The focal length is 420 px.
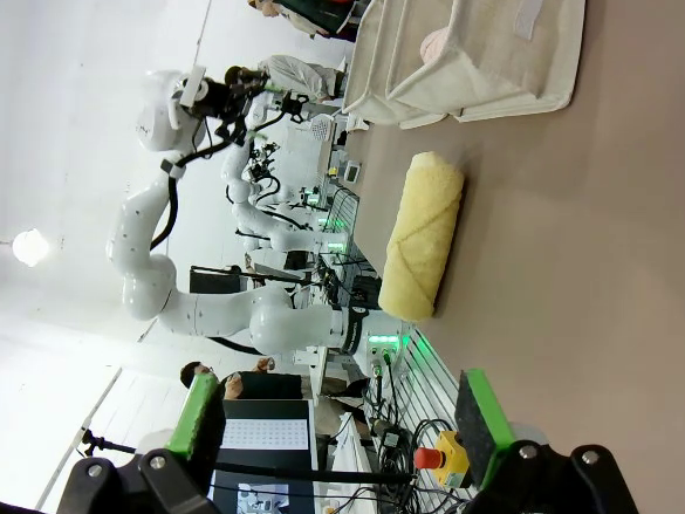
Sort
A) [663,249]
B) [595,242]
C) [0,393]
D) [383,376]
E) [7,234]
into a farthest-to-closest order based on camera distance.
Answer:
[7,234], [0,393], [383,376], [595,242], [663,249]

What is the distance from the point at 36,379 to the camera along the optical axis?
3.003 m

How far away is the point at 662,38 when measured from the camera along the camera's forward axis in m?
0.217

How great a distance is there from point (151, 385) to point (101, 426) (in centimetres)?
73.4

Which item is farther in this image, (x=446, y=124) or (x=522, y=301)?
(x=446, y=124)

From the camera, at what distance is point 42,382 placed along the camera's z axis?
9.876ft

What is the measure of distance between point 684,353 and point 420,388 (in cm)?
77.6

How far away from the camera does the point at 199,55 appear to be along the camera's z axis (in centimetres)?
393.0

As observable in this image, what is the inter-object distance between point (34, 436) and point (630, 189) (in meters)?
3.683

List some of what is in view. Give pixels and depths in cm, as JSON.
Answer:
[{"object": "pale yellow towel", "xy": [423, 232], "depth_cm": 54.4}]

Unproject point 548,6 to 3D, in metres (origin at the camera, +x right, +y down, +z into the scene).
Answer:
(0.195, -0.241, 0.319)

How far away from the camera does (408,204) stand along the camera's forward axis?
1.828 ft

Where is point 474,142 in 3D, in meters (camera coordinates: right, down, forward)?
(0.179, -0.157, 0.540)

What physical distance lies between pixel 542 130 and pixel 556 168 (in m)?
0.051

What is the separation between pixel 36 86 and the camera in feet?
11.505

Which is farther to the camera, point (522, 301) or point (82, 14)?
point (82, 14)

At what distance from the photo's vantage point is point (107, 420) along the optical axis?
2.907 meters

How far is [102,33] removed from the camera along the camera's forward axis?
3.566m
